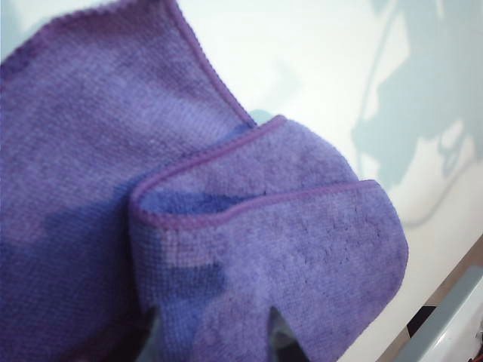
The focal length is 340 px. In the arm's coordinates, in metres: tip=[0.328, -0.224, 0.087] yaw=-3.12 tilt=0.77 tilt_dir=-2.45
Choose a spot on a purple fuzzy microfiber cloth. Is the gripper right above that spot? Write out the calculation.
Purple fuzzy microfiber cloth: pixel (149, 199)
Where the gripper would land: (178, 293)
Error right in the picture ≈ -0.005 m
Error up in the picture ≈ 0.030 m
Picture right, in the arm's axes = (cos(yaw), sin(yaw)) = (cos(-3.12), sin(-3.12)) = (-1.000, -0.022)
Picture up, in the arm's axes = (-sin(yaw), cos(yaw)) = (0.022, -1.000)
Move = error right × picture right + error up × picture up = -0.005 × (-1.000, -0.022) + 0.030 × (0.022, -1.000) = (0.006, -0.030) m
New position = tip + move = (0.328, -0.224) + (0.006, -0.030) = (0.334, -0.254) m
Length of the move = √(0.006² + (-0.030)²) = 0.031 m
Lined up (within 0.02 m)? 0.031 ≥ 0.02, so no
